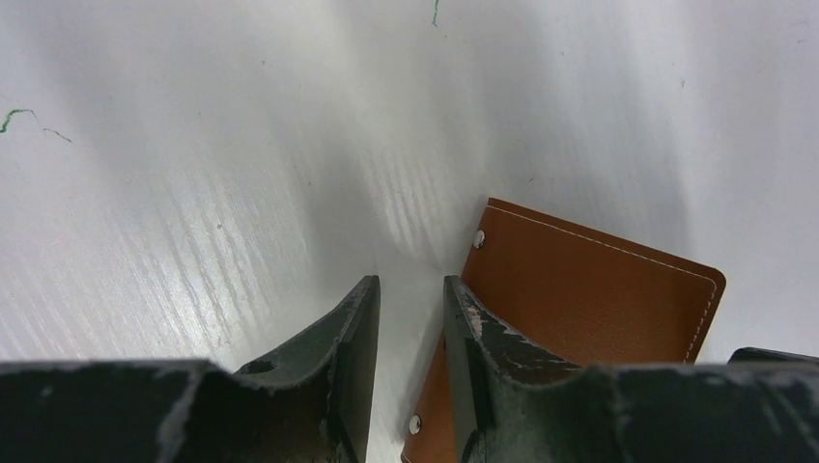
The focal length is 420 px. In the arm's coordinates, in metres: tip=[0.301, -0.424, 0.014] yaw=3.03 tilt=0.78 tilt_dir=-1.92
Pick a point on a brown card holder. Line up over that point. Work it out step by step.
Brown card holder: at (612, 301)
Where the gripper would land: (407, 281)
Error right in the picture: about 0.057 m
Error up in the picture: about -0.001 m
Picture right, in the arm's axes = (cos(yaw), sin(yaw)) = (cos(3.03), sin(3.03)) = (-0.994, 0.111)
Picture up, in the arm's axes = (-sin(yaw), cos(yaw)) = (-0.111, -0.994)
Move = error right * picture right + error up * picture up = 0.057 * (-0.994, 0.111) + (-0.001) * (-0.111, -0.994) = (-0.057, 0.007) m
New position = tip + move = (0.301, -0.424) + (-0.057, 0.007) = (0.244, -0.417) m
Length of the move = sqrt((-0.057)^2 + 0.007^2) = 0.057 m
Lined up to begin with (within 0.02 m)? 0.057 >= 0.02, so no
